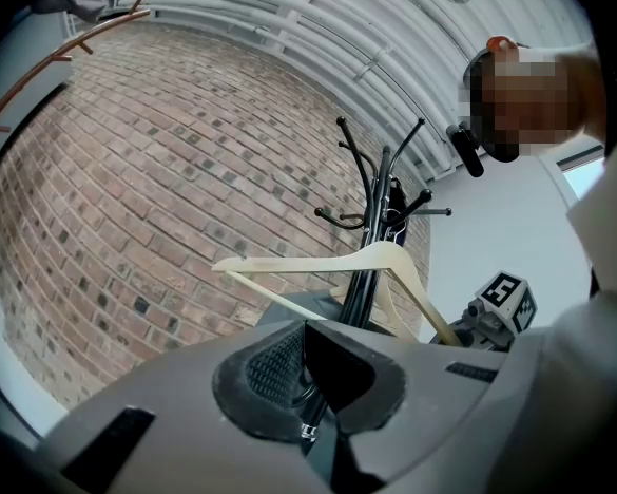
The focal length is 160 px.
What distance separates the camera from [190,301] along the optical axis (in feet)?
1.20

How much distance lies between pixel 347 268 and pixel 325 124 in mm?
909

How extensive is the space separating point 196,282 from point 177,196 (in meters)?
0.26

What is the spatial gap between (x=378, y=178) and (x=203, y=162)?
0.56 metres

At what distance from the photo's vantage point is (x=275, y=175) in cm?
55.7

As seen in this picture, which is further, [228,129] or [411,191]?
[411,191]

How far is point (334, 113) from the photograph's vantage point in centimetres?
83.6

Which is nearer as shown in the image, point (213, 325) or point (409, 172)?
point (213, 325)

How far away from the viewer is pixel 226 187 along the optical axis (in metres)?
0.46

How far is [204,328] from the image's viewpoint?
0.37 metres

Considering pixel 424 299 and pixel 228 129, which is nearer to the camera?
pixel 424 299

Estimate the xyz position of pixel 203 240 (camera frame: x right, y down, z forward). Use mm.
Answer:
(-304, -19, 408)

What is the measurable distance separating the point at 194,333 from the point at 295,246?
41.2 centimetres

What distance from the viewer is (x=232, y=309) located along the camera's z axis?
16.41 inches

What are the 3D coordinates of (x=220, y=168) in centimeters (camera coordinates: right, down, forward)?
(-29.5, -26.5, 46.1)

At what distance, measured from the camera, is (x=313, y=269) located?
7.97 inches

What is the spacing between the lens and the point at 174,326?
33.1 centimetres

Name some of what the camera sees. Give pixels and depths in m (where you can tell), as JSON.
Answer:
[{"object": "hanger", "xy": [377, 263]}, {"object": "rack", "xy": [382, 194], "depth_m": 0.365}]
